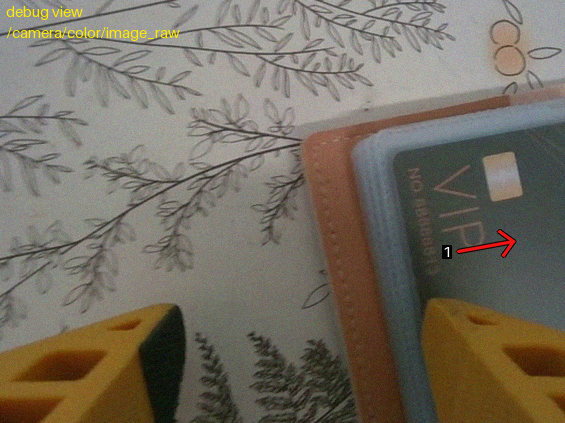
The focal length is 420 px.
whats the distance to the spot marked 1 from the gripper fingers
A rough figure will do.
Roughly 6 cm.
